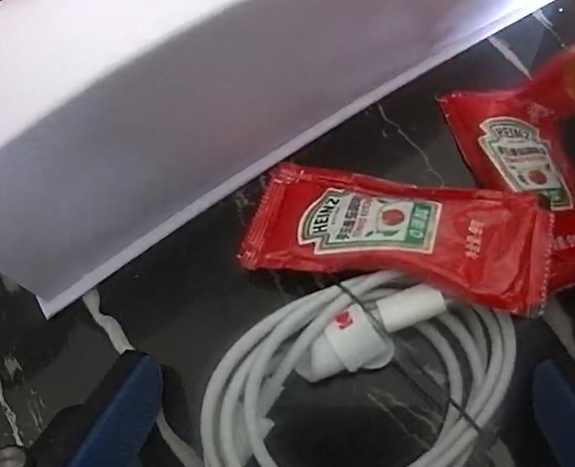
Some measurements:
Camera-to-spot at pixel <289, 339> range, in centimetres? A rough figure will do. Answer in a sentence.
I'd estimate 11 cm.
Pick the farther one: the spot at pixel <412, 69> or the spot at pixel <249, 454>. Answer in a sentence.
The spot at pixel <412, 69> is the farther one.
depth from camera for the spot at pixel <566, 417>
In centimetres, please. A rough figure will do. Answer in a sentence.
It's about 9 cm away.
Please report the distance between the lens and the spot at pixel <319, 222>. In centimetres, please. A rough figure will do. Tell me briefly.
Maybe 12 cm.
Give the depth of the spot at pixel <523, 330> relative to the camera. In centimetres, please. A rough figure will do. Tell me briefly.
About 12 cm.
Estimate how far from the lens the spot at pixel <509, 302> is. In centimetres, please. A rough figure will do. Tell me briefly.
11 cm.
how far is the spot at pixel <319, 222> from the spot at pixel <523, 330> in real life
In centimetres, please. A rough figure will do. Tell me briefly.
Roughly 6 cm.
